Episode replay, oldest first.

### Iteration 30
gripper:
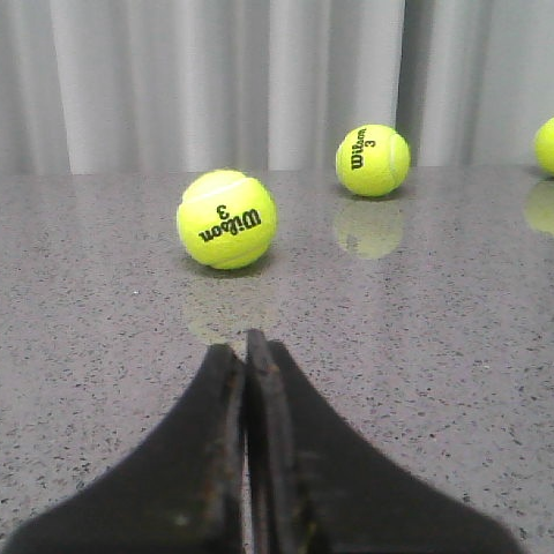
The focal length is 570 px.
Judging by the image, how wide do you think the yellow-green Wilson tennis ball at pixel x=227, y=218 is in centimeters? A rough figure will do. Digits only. 6

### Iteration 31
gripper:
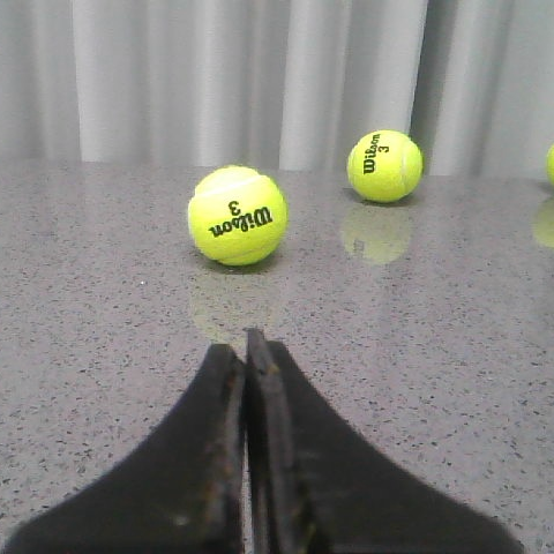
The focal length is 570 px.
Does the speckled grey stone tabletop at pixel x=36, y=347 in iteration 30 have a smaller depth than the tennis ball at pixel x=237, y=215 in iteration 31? yes
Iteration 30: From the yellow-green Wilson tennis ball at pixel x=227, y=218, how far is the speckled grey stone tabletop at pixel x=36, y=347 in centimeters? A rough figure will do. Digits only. 13
